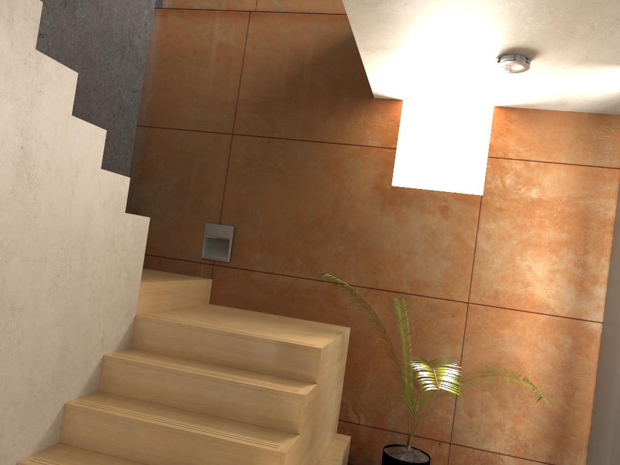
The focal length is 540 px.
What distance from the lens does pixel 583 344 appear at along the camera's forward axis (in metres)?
3.35

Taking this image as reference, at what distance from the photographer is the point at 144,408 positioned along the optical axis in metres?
2.51

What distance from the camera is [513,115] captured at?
3.54 m

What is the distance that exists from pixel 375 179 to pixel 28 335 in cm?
235

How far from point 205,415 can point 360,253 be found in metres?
1.60

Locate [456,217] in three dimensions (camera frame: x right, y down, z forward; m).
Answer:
(0.97, -0.10, 3.57)

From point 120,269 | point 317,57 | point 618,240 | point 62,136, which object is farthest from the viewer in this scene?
point 317,57

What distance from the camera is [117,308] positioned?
9.04 ft

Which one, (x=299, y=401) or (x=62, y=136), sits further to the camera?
(x=299, y=401)

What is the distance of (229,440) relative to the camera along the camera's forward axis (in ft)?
7.41

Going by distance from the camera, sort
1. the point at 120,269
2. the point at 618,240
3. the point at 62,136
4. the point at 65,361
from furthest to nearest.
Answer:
the point at 618,240 > the point at 120,269 > the point at 65,361 > the point at 62,136

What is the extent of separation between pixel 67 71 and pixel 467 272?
8.53ft

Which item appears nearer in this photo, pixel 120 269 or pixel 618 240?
pixel 120 269

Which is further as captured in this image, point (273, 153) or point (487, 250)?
point (273, 153)

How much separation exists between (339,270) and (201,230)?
1070mm

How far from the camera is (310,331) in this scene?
127 inches

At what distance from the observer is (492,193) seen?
3.53 m

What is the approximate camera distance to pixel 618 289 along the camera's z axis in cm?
312

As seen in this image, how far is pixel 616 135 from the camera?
3390 millimetres

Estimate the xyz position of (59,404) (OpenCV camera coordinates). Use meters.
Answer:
(-1.12, 0.77, 2.40)

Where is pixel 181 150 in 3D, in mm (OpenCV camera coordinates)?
(-964, -618, 4044)

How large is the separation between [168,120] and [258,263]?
130 centimetres

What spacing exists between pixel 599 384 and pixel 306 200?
218 cm
